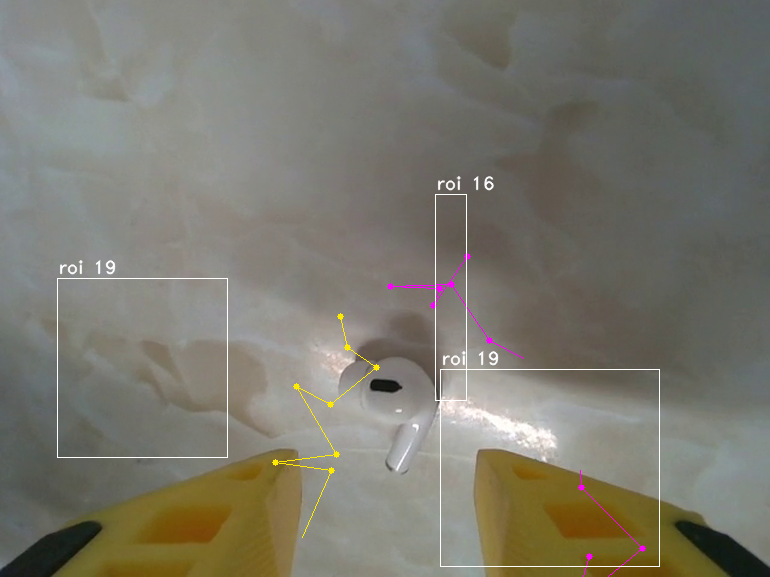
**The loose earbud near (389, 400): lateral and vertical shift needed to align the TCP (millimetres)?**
right: 0 mm / up: 4 mm

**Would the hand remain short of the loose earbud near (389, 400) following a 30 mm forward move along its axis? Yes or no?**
no

